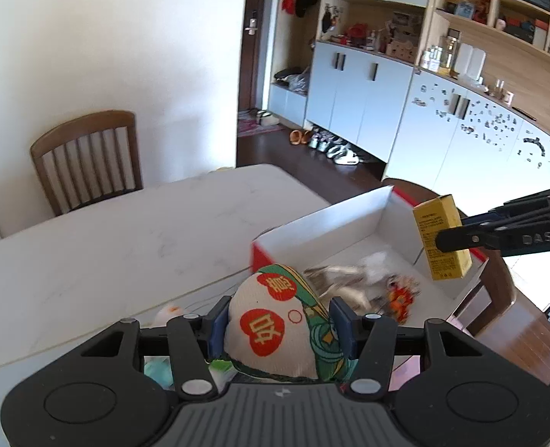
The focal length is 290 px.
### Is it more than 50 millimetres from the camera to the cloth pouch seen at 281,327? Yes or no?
yes

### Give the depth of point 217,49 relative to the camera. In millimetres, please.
1082 millimetres

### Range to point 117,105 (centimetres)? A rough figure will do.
97 centimetres

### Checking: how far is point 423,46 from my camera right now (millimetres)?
1459 millimetres

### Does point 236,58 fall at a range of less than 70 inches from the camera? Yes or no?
yes

